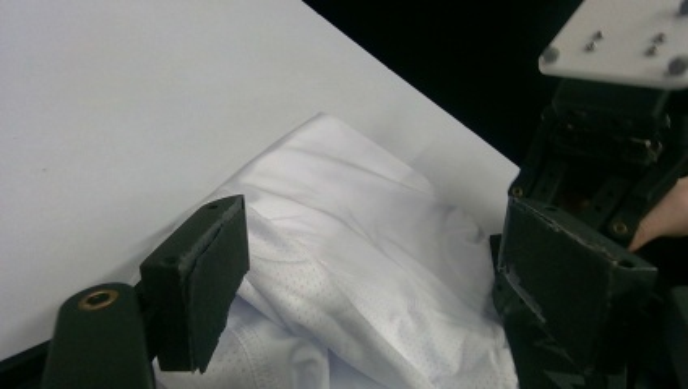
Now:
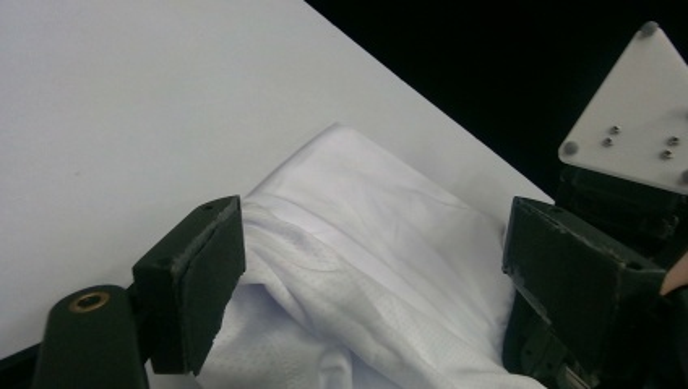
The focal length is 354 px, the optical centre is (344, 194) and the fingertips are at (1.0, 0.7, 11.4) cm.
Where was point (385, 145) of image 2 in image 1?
[364, 131]
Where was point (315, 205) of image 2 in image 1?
[291, 193]
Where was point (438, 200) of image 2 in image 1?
[414, 183]
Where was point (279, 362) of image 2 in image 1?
[247, 358]
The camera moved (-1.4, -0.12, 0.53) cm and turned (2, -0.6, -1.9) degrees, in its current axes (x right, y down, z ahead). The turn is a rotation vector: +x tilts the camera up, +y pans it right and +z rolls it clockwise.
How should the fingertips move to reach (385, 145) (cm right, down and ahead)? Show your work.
Match in image 1: (364, 131)
Lens distortion: small
With the camera's turn undone = (364, 131) rotated by (-2, 0.6, 1.9) degrees = (369, 144)
Disparity in x = 369 - 385 = -16 px
Pixels from centre = 369 - 344 = 25 px
Depth = (focal length * move right - pixels from centre * move ahead) / disparity = (354 * (-1.4) - 25 * 0.53) / (-16) = (-495.6 - 13.25) / (-16) = -508.85 / (-16) = 31.8 cm
Right of the camera = (x - centre x) * depth / focal length = (385 - 344) * 31.8 / 354 = 3.7 cm
Down from the camera = (y - centre y) * depth / focal length = (145 - 194) * 31.8 / 354 = -4.4 cm
From the fingertips = (right, down, depth) - fingertips = (3.7, -4.4, 31.8) - (1.0, 0.7, 11.4) = (2.7, -5.1, 20.4) cm
Would closing now pinch that exact spot? no
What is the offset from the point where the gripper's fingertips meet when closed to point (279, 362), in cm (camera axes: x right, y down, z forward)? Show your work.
Match in image 1: (247, 358)
Lens distortion: small
With the camera's turn undone = (247, 358) rotated by (-2, 0.6, 1.9) degrees = (244, 369)
Disparity in x = 244 - 279 = -35 px
Pixels from centre = 244 - 344 = -100 px
Depth = (focal length * move right - pixels from centre * move ahead) / disparity = (354 * (-1.4) - (-100) * 0.53) / (-35) = (-495.6 - (-53)) / (-35) = -442.6 / (-35) = 12.6 cm
Right of the camera = (x - centre x) * depth / focal length = (279 - 344) * 12.6 / 354 = -2.3 cm
Down from the camera = (y - centre y) * depth / focal length = (362 - 194) * 12.6 / 354 = 6.0 cm
From the fingertips = (right, down, depth) - fingertips = (-2.3, 6.0, 12.6) - (1.0, 0.7, 11.4) = (-3.3, 5.3, 1.2) cm
Would closing now pinch that exact spot? no
